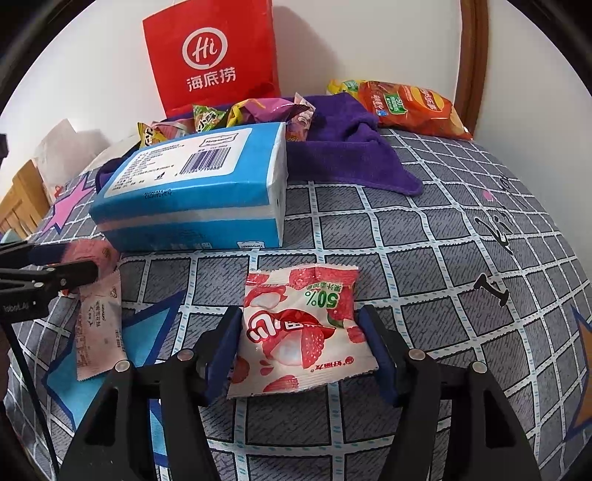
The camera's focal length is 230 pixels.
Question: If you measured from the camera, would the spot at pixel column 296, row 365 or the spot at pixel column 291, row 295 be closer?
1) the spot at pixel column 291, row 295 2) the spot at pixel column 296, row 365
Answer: 2

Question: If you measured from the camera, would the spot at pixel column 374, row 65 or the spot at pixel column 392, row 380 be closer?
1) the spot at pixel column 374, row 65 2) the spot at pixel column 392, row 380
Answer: 2

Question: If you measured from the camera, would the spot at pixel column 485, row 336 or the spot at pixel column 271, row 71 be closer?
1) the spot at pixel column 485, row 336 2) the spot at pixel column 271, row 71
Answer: 1

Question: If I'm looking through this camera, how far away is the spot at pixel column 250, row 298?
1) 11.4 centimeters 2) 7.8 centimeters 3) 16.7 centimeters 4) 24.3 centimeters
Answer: 1

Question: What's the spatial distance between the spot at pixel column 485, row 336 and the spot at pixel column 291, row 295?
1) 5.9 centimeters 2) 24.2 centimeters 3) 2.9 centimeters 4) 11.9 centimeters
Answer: 4

